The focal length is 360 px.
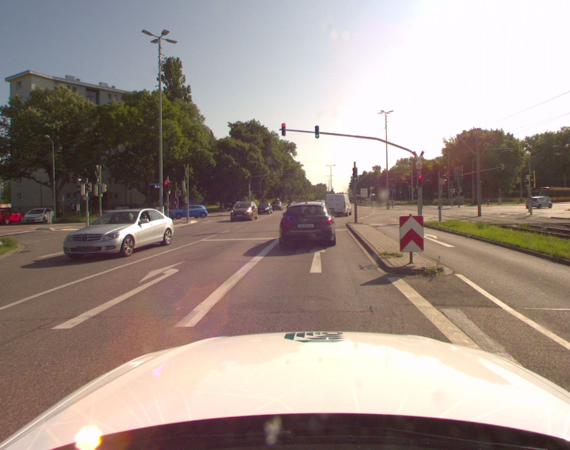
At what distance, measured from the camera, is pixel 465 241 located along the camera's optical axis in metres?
12.3

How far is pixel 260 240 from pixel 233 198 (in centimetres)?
4557

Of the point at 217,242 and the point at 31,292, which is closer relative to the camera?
the point at 31,292

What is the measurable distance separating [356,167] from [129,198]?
204ft

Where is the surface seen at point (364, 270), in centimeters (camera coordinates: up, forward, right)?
(-93, 756, 170)

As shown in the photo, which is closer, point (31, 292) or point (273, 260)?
point (31, 292)

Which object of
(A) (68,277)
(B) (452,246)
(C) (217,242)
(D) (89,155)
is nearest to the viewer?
(A) (68,277)

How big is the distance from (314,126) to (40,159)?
127 feet

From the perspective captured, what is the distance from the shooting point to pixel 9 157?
49.9 meters

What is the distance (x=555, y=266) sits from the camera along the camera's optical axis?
770cm

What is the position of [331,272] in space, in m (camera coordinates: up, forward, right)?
(-0.96, 7.59, 0.98)

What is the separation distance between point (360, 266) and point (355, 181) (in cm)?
1309

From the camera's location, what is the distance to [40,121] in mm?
45782

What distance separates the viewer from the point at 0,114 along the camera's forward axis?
46820 millimetres

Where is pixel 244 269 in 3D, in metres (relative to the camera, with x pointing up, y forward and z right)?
(-0.96, 8.15, -0.88)

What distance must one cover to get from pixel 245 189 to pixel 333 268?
5495 centimetres

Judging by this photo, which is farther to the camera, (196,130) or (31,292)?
(196,130)

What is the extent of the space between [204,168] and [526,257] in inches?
2335

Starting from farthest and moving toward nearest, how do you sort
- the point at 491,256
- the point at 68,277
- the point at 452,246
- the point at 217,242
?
the point at 217,242
the point at 452,246
the point at 491,256
the point at 68,277

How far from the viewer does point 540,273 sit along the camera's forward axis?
6.91m

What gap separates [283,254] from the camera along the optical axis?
10.4m

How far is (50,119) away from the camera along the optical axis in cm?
4636

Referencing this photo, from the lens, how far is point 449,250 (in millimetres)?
10012
